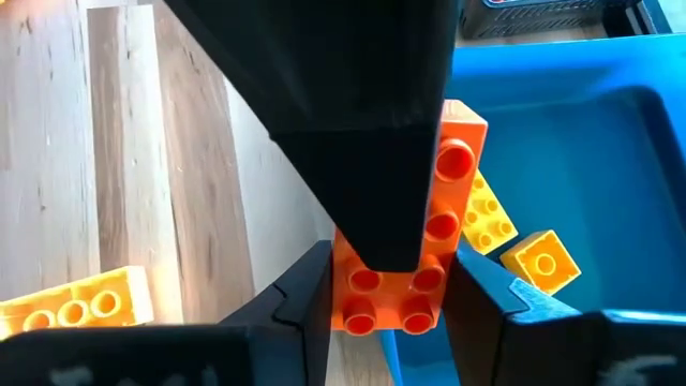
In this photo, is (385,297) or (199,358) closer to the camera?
(199,358)

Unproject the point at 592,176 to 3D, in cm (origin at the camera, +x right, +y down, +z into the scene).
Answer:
(18.5, -1.4, 26.2)

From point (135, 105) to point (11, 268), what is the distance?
4.71 inches

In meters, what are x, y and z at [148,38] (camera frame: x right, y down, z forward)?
(-0.142, -0.111, 0.244)

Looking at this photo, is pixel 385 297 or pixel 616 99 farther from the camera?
pixel 616 99

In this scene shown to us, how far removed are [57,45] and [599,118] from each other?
40.2 cm

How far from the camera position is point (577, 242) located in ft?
0.812

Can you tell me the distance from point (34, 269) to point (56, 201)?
0.136 feet

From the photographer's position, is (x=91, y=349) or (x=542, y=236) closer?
(x=91, y=349)

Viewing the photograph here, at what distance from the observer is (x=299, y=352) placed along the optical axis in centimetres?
6.2

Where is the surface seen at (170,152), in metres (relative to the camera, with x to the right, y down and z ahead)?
(-0.117, -0.027, 0.227)

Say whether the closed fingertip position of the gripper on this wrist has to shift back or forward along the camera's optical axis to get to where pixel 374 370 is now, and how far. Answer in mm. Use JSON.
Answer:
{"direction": "forward", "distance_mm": 103}

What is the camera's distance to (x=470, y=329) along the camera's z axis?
0.242 feet

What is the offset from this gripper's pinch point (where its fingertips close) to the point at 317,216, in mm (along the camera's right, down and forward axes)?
(-31, -4, 121)

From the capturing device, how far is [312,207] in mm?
231

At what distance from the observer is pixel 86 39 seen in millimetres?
239

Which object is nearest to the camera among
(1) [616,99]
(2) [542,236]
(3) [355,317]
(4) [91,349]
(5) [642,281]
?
(4) [91,349]

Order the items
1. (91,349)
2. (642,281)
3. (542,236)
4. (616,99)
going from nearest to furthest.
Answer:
1. (91,349)
2. (542,236)
3. (642,281)
4. (616,99)

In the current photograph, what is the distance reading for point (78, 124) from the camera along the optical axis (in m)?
0.224

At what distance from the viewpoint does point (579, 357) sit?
1.71 inches

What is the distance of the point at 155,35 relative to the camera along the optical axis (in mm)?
245

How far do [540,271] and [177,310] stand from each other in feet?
0.725

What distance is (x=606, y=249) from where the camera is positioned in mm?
249

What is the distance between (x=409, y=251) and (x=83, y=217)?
224mm

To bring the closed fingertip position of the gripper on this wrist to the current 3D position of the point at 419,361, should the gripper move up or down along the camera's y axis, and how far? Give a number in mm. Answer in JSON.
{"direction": "down", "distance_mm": 86}

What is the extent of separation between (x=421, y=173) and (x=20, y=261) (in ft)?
0.834

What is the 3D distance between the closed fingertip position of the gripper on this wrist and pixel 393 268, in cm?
3.1
